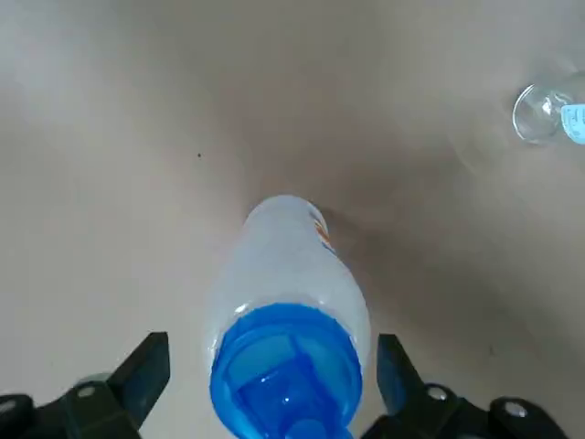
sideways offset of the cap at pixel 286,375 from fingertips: 0.7 cm to the right
